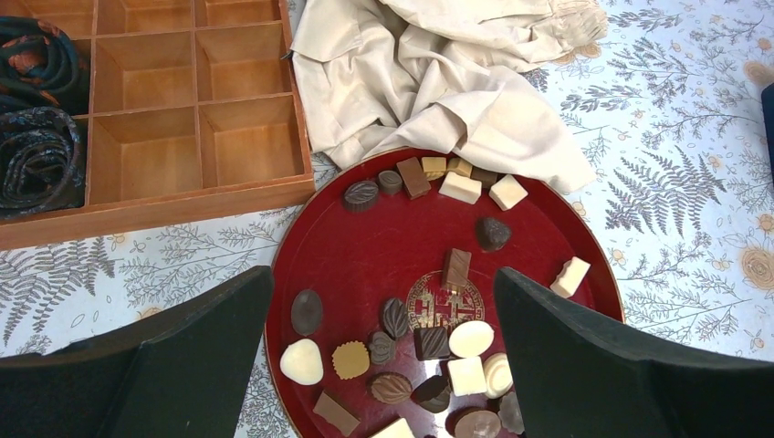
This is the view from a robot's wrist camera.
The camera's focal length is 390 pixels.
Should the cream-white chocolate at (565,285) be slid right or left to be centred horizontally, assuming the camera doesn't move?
left

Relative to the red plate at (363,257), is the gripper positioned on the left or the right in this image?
right

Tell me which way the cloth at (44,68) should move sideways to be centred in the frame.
right

